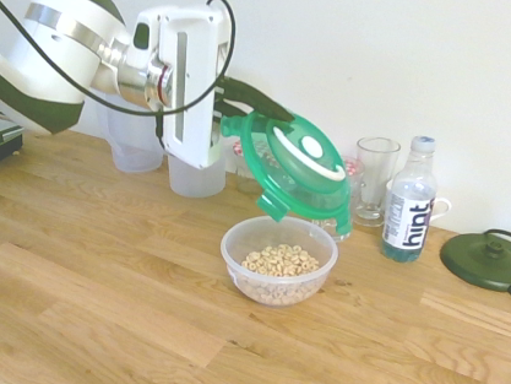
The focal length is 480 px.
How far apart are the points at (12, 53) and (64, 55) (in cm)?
5.9
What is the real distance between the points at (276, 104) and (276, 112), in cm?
1.7
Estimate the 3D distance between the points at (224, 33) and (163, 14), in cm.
7.2
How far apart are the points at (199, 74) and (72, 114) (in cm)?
15.6
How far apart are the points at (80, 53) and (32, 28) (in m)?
0.055
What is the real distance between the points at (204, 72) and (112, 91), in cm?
14.8
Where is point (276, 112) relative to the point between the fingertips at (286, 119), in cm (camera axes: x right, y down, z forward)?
-1.2, -0.6, -1.1
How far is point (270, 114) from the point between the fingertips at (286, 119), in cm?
2.0
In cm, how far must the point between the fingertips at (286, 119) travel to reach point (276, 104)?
2.1
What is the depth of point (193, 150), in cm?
63.1
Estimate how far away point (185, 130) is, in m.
0.621
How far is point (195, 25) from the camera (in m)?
0.534
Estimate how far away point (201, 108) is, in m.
0.589
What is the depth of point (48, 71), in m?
0.529
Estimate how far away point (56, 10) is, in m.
0.523
